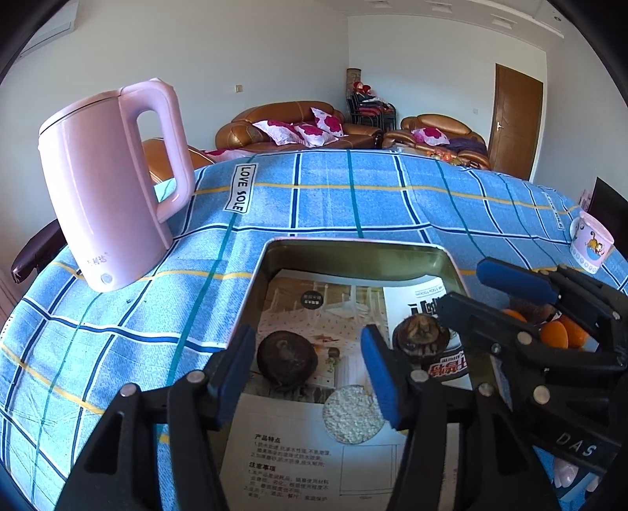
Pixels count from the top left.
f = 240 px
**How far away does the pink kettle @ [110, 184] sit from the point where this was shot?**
171 millimetres

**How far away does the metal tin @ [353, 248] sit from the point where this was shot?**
191 millimetres

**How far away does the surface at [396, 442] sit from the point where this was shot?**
107 millimetres

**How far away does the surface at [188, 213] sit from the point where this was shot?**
309 millimetres

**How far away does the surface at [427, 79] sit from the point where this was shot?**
2606 millimetres

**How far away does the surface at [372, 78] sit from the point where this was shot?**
3103 millimetres

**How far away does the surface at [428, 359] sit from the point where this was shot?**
136 millimetres

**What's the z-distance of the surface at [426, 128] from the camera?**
2658 millimetres

